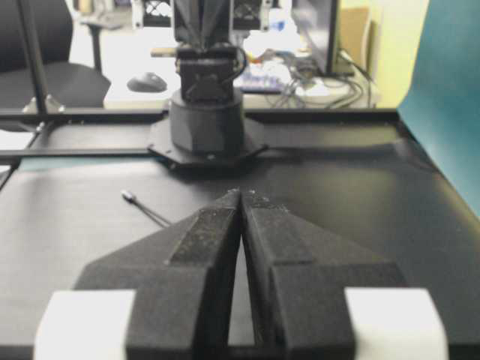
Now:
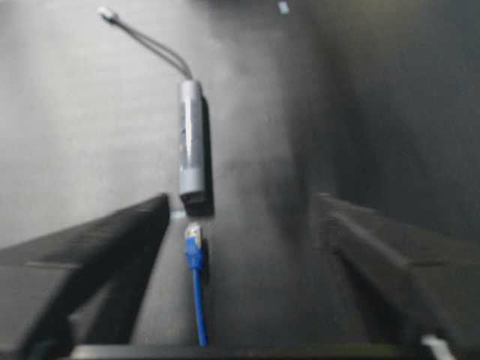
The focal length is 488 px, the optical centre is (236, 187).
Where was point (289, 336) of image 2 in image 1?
out of view
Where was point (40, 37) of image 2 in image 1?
[71, 206]
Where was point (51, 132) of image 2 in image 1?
[69, 277]
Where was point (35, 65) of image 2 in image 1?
[64, 226]
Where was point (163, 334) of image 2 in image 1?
out of view
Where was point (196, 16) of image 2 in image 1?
[197, 205]
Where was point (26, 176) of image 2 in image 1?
[42, 309]
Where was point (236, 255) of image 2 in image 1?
out of view
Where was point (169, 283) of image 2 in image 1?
out of view
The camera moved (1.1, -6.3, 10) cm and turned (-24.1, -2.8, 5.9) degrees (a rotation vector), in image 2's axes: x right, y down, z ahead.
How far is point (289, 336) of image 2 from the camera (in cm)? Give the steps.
Match in image 1: out of view, so can't triangulate
Depth by eye ≈ 33.0 cm
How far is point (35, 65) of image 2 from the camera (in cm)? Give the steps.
Match in image 1: (64, 226)
Lens distortion: small
With the camera's turn undone = (64, 226) rotated by (24.1, 2.8, -5.9) degrees = (77, 33)
Shift in x = 77 - 35 = 42 px
Pixels from centre = 77 - 236 = -159 px
Depth = (focal length · move right - pixels from centre · move ahead) / shift = (488 · 1.1 - (-159) · 10) / 42 = (536.8 - (-1590)) / 42 = 2126.8 / 42 = 50.6 cm
